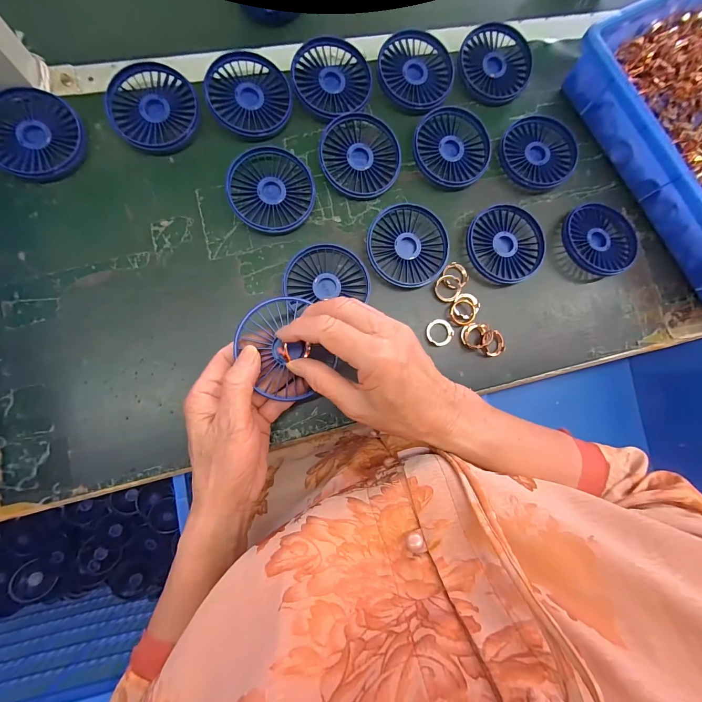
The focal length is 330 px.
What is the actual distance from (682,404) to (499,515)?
79.6cm

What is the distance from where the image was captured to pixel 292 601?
175 millimetres

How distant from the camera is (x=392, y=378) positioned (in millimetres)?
215

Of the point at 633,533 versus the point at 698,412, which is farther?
the point at 698,412

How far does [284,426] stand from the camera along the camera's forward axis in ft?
1.077

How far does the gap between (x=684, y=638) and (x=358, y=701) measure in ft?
0.457

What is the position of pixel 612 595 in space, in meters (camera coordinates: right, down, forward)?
(0.123, 0.115, 0.154)

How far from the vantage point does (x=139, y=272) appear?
32.6 centimetres

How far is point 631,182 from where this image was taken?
386 mm

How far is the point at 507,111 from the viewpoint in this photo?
1.290ft

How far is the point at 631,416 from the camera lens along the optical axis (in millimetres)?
780

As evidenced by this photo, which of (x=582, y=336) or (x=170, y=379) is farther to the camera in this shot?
(x=582, y=336)

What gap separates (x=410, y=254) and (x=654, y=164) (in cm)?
28.2

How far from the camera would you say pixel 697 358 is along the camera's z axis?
65.6cm

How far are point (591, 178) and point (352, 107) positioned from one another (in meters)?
0.299

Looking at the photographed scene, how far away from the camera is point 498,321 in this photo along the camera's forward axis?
36.8 centimetres

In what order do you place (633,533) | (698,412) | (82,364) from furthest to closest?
(698,412)
(82,364)
(633,533)

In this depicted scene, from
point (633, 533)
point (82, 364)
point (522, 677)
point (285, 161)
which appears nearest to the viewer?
point (522, 677)

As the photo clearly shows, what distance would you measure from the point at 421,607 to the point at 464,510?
2.23 inches

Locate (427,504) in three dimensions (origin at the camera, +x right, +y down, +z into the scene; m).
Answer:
(0.049, 0.097, 0.208)

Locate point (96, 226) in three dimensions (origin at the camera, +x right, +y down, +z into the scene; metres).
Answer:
(-0.254, -0.124, 0.327)

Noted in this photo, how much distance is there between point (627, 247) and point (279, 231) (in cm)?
39.9

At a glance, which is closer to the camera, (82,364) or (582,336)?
(82,364)
